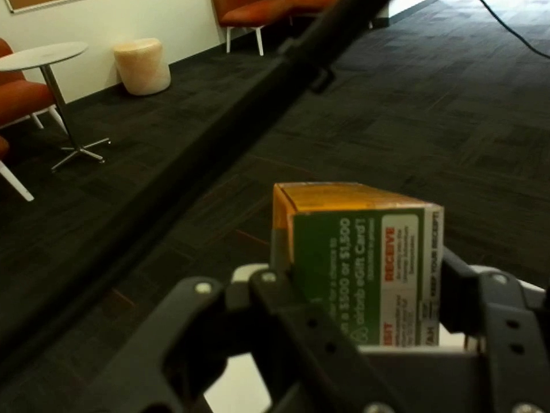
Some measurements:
deeper of the box seen at (336, 259) and the spot at (227, 75) ... the spot at (227, 75)
farther from lens, the spot at (42, 187) or the spot at (504, 348) ... the spot at (42, 187)
the spot at (420, 138) depth ... 2.62 m
the spot at (496, 118) depth (from camera) ... 2.69 m
